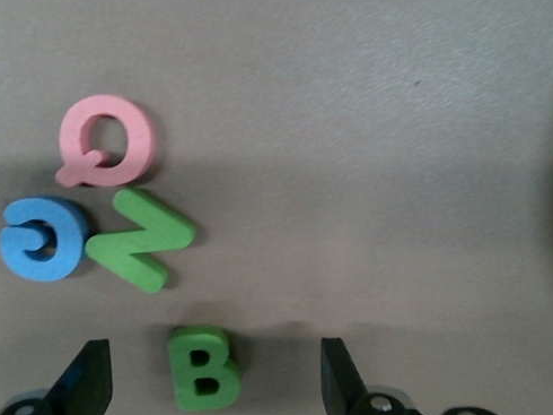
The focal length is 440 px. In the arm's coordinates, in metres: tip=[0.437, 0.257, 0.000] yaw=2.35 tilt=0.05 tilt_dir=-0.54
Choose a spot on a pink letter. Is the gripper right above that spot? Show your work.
Pink letter: at (81, 166)
Going straight down, the gripper lands at: (215, 353)
Offset right in the picture ≈ -0.046 m
Offset up in the picture ≈ 0.070 m
Picture right, in the arm's axes = (cos(yaw), sin(yaw)) = (cos(2.35), sin(2.35)) = (-0.703, 0.711)
Picture up, in the arm's axes = (-sin(yaw), cos(yaw)) = (-0.711, -0.703)
Move = offset right · picture right + offset up · picture up = -0.046 · (-0.703, 0.711) + 0.070 · (-0.711, -0.703) = (-0.017, -0.082) m
New position = tip + move = (0.437, 0.257) + (-0.017, -0.082) = (0.420, 0.175) m
Distance to move = √((-0.017)² + (-0.082)²) = 0.084 m
Lined up (within 0.02 m)? 0.084 ≥ 0.02, so no
